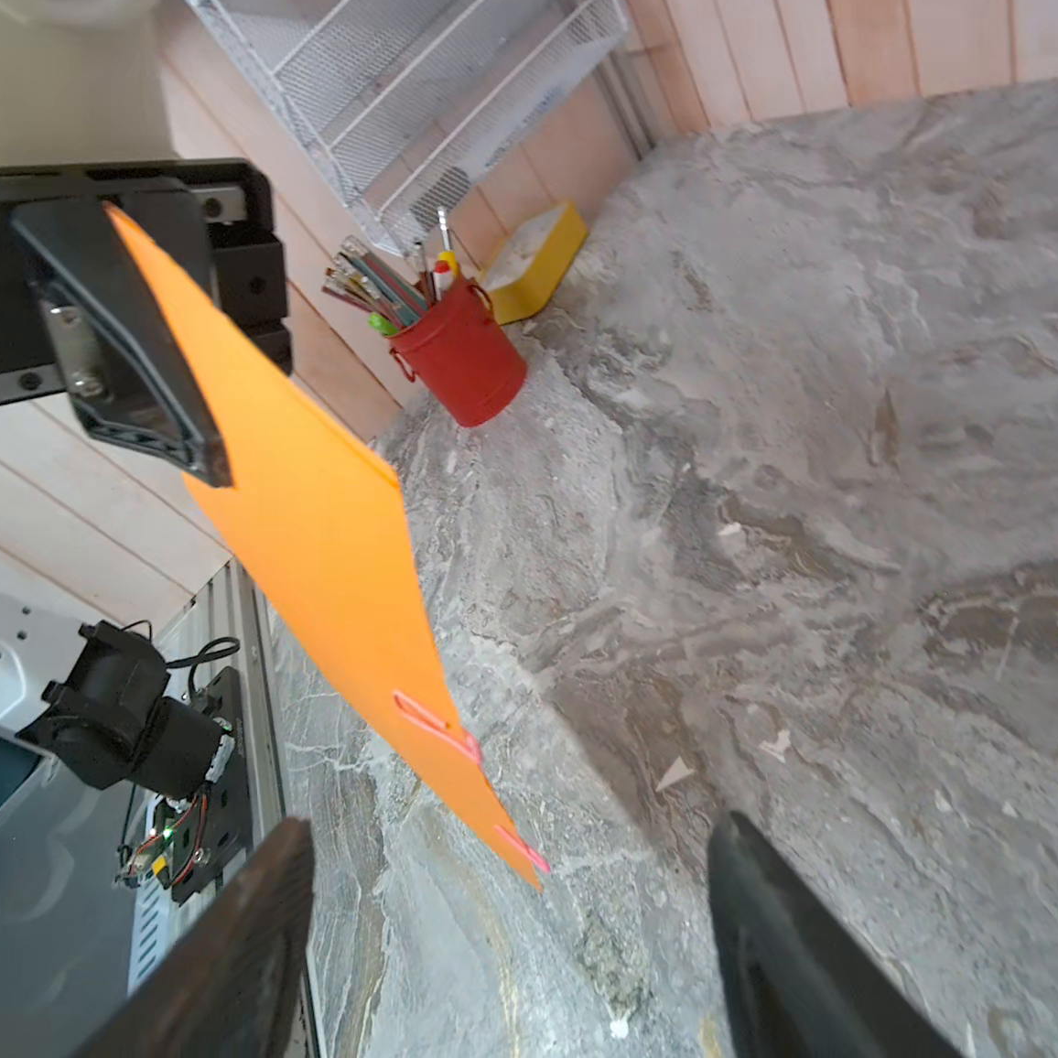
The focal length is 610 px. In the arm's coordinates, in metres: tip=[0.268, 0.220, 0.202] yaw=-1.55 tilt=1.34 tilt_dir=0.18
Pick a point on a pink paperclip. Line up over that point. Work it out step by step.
Pink paperclip: at (443, 728)
Spot straight below the gripper: (854, 1051)
Error right in the image ≈ -0.034 m
Error up in the image ≈ 0.038 m
Image right, in the arm's axes = (cos(yaw), sin(yaw)) = (cos(-1.55), sin(-1.55)) = (0.021, -1.000)
Image up, in the arm's axes = (-sin(yaw), cos(yaw)) = (1.000, 0.021)
Move = error right × image right + error up × image up = -0.034 × (0.021, -1.000) + 0.038 × (1.000, 0.021) = (0.037, 0.035) m
New position = tip + move = (0.268, 0.220) + (0.037, 0.035) = (0.305, 0.255) m
Length of the move = √(0.037² + 0.035²) = 0.051 m
Lined up already (within 0.02 m)? 0.051 ≥ 0.02, so no
